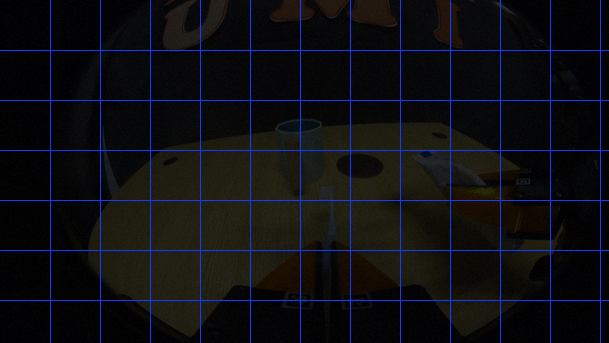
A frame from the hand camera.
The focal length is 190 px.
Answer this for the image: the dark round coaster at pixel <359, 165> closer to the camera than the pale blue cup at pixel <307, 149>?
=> No.
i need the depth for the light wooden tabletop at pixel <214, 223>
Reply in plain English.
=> Approximately 274 millimetres.
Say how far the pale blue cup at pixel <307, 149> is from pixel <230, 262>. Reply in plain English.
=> I'd say 235 millimetres.
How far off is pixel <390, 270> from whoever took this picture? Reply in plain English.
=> 177 millimetres, roughly.
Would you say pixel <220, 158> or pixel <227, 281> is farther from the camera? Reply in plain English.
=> Pixel <220, 158> is further away.
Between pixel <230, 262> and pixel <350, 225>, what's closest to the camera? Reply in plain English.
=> Pretty sure it's pixel <230, 262>.
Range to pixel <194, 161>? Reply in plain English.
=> 476 millimetres from the camera.
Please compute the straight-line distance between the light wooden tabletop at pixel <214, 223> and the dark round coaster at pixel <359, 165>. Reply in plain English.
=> That's roughly 318 millimetres.
